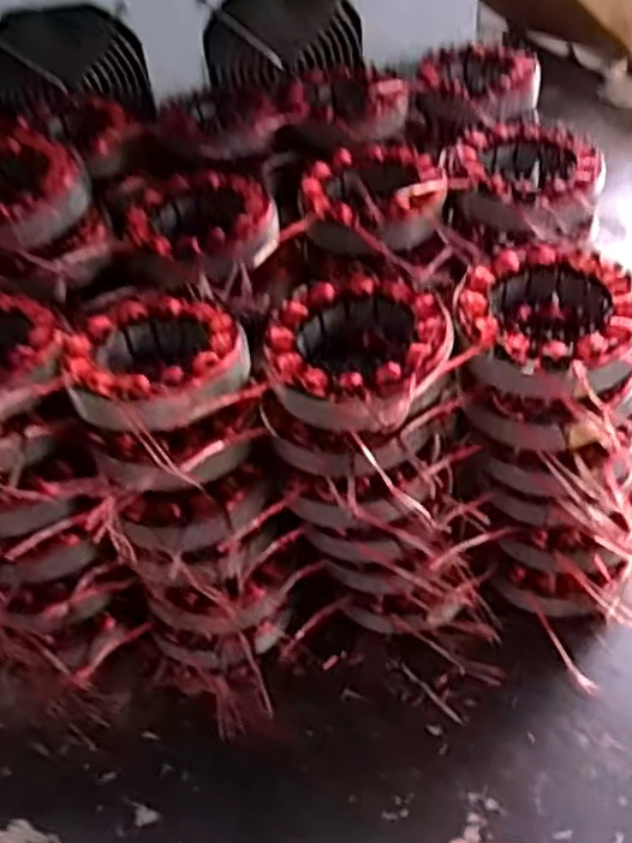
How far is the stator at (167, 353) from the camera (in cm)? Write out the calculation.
Endpoints: (62, 361), (250, 361)
Physical span: about 9.0 cm
Span in pixels = 250 - 62 = 188 px
Focal length: about 840 px
Distance = focal length * physical span / span in pixels = 840 * 9.0 / 188 = 40.2 cm
